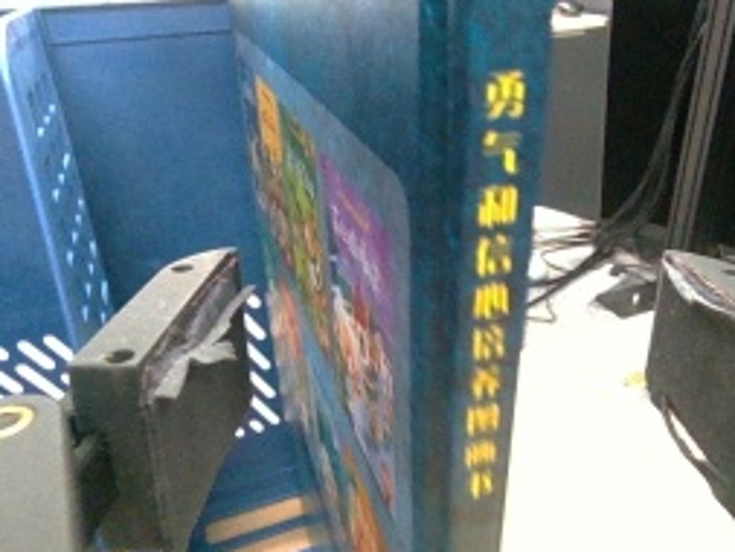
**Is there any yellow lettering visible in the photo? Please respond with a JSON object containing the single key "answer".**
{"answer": "yes"}

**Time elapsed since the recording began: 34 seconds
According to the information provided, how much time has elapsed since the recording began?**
34 seconds

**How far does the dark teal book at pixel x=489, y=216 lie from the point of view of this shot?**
Roughly 58 millimeters from the viewpoint.

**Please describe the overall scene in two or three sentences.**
A dark teal book with yellow Chinese characters on its spine stands upright between two dark gripper fingers. To the left and behind it is a blue container with slotted openings, while a white surface with black cables is visible on the right.

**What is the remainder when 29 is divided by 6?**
The remainder is 5.

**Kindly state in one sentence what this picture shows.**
The picture shows an upright, dark teal book with illustrated pictures on its cover, positioned between the fingers of a gripper beside a blue slotted container.

